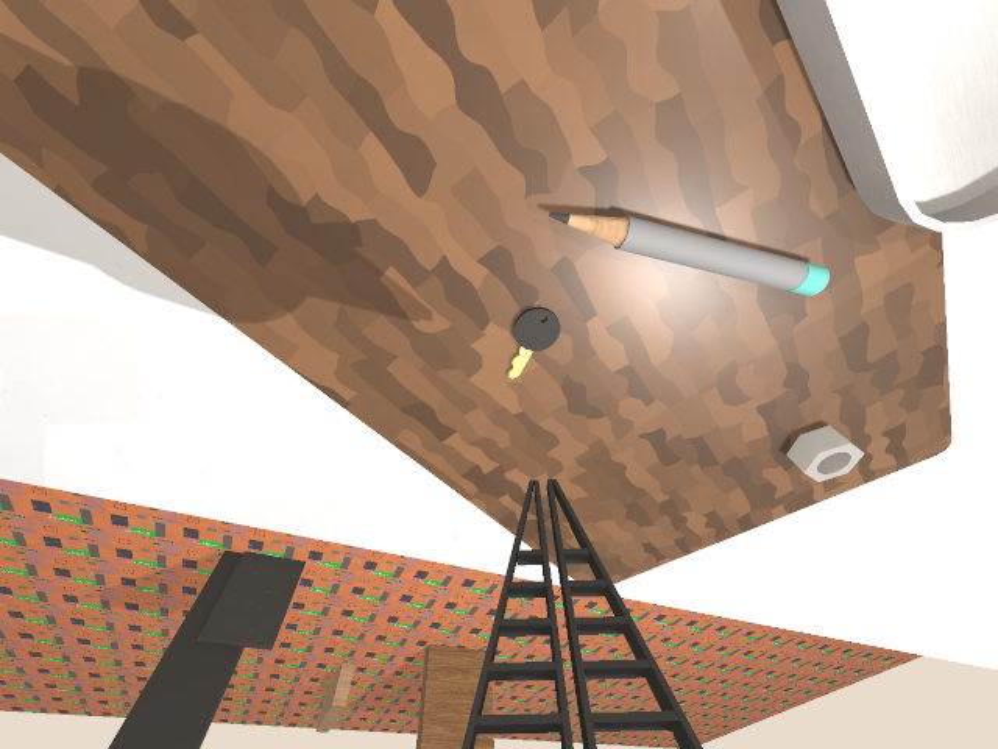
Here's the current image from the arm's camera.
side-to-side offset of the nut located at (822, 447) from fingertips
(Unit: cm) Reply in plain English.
The off-center distance of the nut located at (822, 447) from the gripper centerline is 19.4 cm to the right.
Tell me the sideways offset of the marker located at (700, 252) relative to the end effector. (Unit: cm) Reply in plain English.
Taken left-right from the claw, the marker located at (700, 252) is located 7.4 cm to the right.
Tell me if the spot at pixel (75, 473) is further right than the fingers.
no
